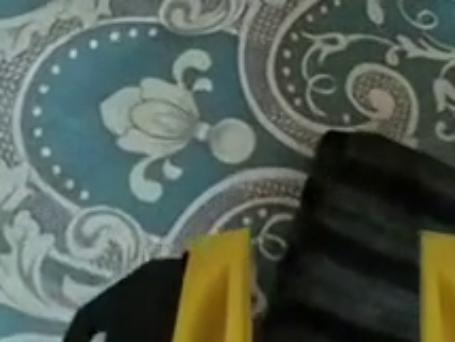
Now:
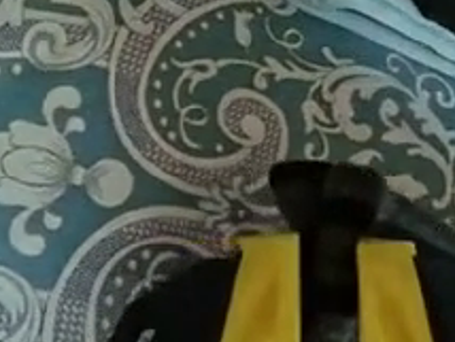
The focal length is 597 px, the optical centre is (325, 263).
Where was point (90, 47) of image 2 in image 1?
[222, 16]
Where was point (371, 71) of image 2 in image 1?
out of view
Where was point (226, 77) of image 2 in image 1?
[356, 51]
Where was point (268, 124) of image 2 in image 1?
[398, 99]
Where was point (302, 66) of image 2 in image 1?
[436, 47]
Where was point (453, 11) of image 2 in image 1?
out of view
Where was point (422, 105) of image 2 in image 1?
out of view
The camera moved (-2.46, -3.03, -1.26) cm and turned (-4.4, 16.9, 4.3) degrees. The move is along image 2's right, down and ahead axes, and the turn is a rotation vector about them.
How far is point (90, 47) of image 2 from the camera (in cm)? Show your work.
In image 1: (222, 16)
Lens distortion: too large to triangulate
Depth by eye ≈ 22.6 cm
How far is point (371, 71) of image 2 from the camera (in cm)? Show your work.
In image 1: out of view, so can't triangulate
Depth by eye ≈ 30.4 cm
